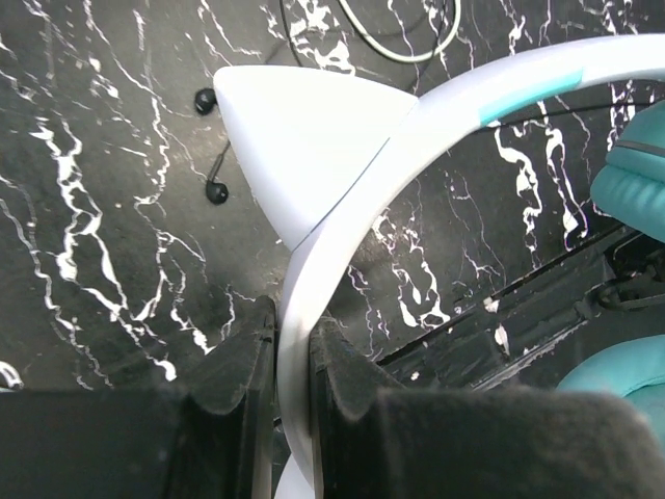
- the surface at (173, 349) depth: 33.9 cm.
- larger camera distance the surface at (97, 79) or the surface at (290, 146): The surface at (97, 79).
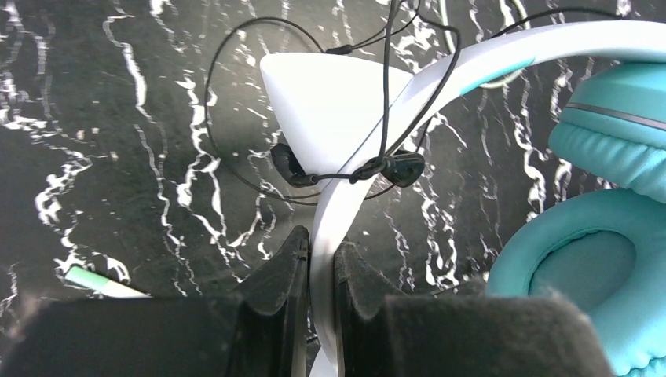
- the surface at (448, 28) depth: 32.7 cm.
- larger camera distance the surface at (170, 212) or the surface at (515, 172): The surface at (515, 172).
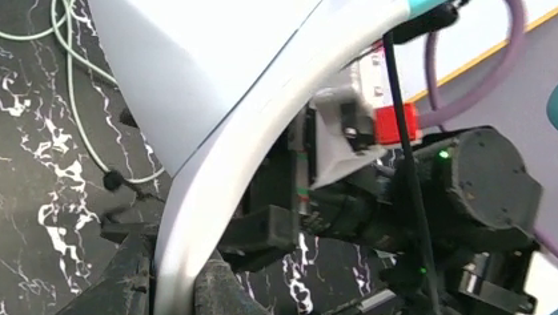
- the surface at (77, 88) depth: 58.1 cm.
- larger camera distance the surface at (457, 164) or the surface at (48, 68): The surface at (48, 68).
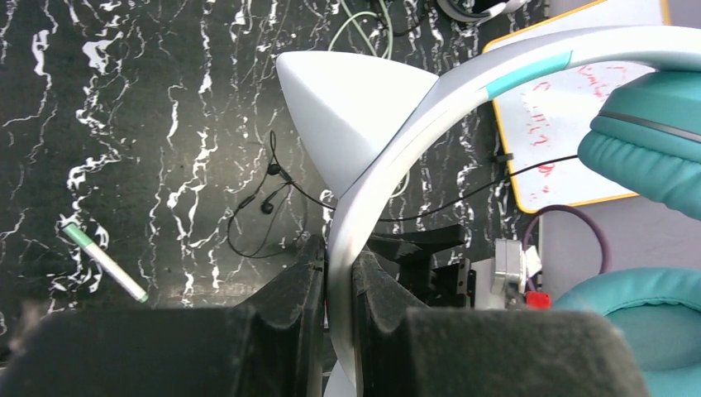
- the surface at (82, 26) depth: 41.9 cm.
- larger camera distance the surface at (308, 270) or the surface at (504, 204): The surface at (504, 204).
